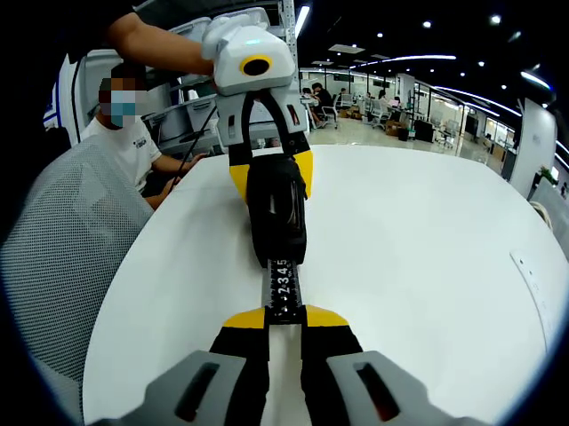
Which is the closer of the two, point column 271, row 371 or point column 366, row 247?
Point column 271, row 371 is closest.

What's the distance to point column 339, row 120 from the camera position?
Close to 451.1 cm.

What's the depth to point column 137, row 195?
25.0 cm from the camera.

200 cm: is point column 332, row 75 farther than that from the camera?
yep

How long would a straight line from point column 271, row 371 to point column 332, row 75 be?
Approximately 650.7 cm.

Give the 3D distance separating point column 339, row 120 and point column 366, row 247.
approx 529.0 cm

Could you tell me how far apart point column 137, row 195 and point column 352, row 131 really are?
Around 421.7 cm, point to point.

